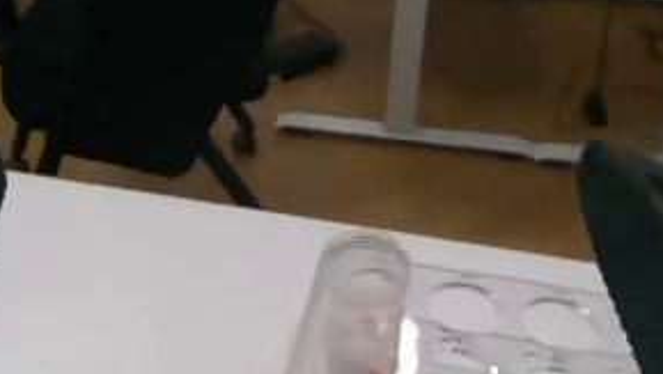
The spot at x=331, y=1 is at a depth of 2.439 m.
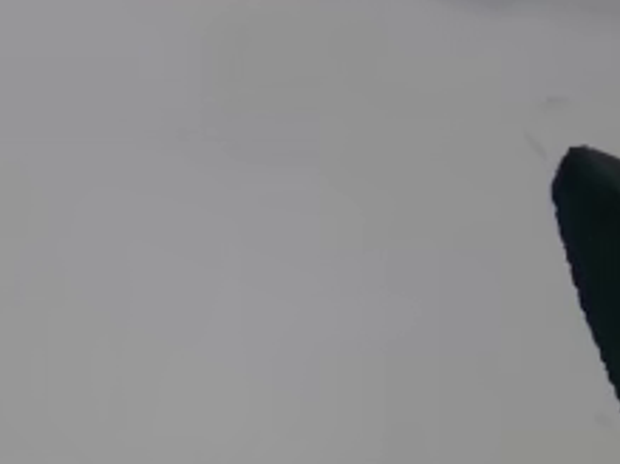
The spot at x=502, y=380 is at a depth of 0.311 m.
